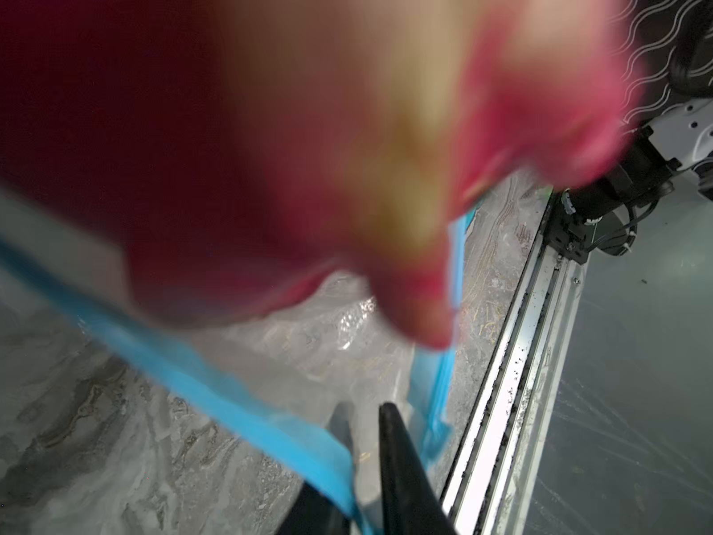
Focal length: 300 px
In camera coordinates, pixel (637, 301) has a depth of 441 millimetres.
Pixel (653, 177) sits 342 millimetres from the camera.
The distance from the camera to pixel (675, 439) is 378 millimetres.
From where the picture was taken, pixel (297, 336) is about 345 millimetres away.
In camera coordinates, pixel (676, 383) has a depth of 405 millimetres.
